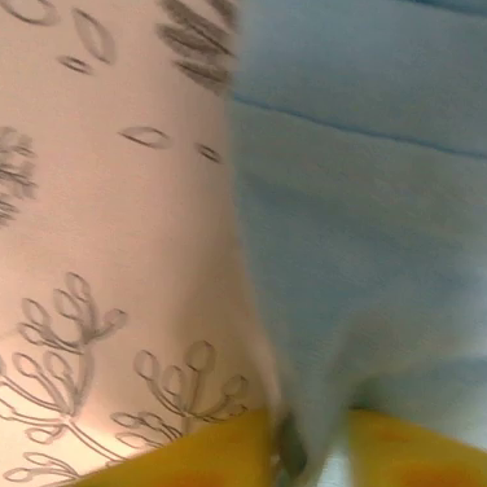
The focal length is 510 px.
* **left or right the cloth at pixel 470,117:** Right.
